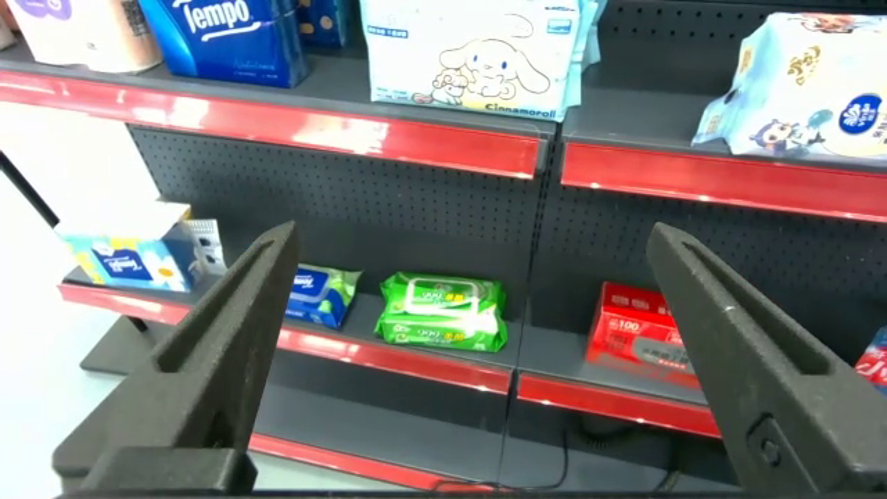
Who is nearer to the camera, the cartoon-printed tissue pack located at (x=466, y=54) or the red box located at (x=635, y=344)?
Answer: The cartoon-printed tissue pack.
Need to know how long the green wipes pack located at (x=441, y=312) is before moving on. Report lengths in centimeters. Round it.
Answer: Approximately 18 centimeters.
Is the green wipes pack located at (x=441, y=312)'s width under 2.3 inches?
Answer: Nope.
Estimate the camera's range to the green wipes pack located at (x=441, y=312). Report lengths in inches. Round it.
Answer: Approximately 28 inches.
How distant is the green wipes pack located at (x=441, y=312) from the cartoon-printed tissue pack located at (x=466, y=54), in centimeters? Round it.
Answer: Approximately 39 centimeters.
